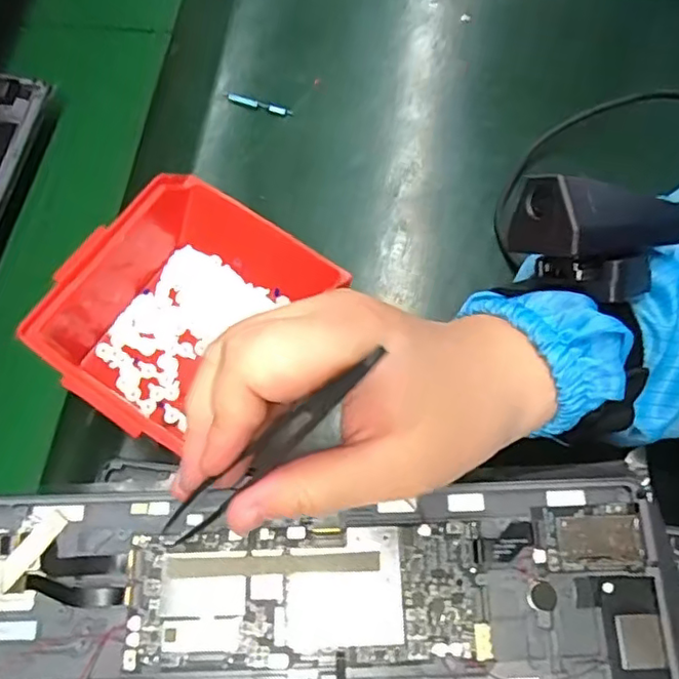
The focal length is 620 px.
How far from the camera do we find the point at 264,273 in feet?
1.23

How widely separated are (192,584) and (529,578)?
119 mm

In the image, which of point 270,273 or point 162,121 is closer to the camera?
point 270,273

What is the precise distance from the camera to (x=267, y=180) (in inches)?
16.12

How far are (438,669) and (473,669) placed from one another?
0.01 meters

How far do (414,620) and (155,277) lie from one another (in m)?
0.26

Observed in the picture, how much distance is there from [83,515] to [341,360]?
0.404 ft

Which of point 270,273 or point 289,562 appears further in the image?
point 270,273

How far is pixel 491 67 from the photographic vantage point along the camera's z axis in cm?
44.5

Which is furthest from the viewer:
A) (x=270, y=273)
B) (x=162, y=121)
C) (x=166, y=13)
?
(x=166, y=13)

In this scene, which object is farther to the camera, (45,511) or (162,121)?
(162,121)

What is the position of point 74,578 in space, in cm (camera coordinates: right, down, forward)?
(-9.3, 8.4, 21.9)

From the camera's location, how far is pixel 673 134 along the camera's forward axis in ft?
1.33

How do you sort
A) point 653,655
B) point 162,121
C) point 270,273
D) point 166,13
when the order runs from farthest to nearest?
1. point 166,13
2. point 162,121
3. point 270,273
4. point 653,655

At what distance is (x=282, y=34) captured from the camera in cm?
45.2

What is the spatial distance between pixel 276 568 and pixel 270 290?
0.638 ft

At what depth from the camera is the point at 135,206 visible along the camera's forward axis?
0.34 metres

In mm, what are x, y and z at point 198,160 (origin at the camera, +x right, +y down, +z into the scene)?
(-94, -119, 415)

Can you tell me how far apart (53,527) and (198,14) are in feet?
1.25

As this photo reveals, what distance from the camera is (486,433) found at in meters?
0.21

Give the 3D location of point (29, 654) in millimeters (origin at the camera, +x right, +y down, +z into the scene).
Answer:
(-106, 107, 212)

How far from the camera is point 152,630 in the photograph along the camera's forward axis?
0.701 feet

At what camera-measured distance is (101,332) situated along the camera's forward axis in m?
0.38
